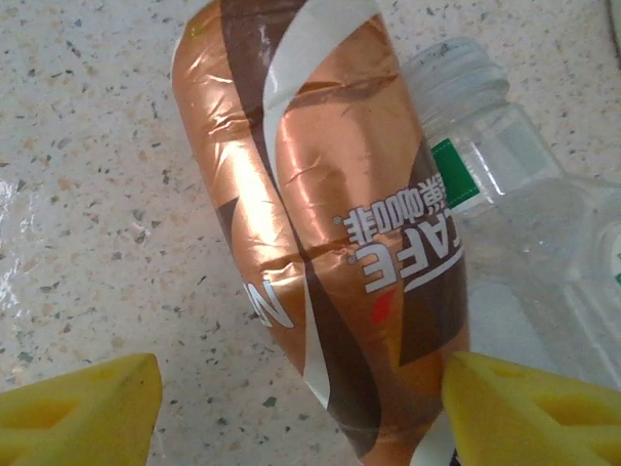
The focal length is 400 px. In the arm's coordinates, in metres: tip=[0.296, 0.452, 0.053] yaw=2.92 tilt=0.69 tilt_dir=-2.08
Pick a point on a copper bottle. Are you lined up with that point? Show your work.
Copper bottle: pixel (324, 230)
Where the gripper would land if lowered vertically: (298, 371)
Error right in the picture: about 0.001 m
Error up in the picture: about 0.030 m
Picture right, in the arm's axes = (cos(yaw), sin(yaw)) = (cos(2.92), sin(2.92)) = (-0.976, 0.220)
Picture up, in the arm's axes = (-sin(yaw), cos(yaw)) = (-0.220, -0.976)
Move = error right * picture right + error up * picture up = 0.001 * (-0.976, 0.220) + 0.030 * (-0.220, -0.976) = (-0.008, -0.029) m
Goal = tip + move = (0.296, 0.452) + (-0.008, -0.029) = (0.288, 0.423) m
Distance to move = sqrt((-0.008)^2 + (-0.029)^2) = 0.030 m
Lined up (within 0.02 m)? 0.030 >= 0.02, so no
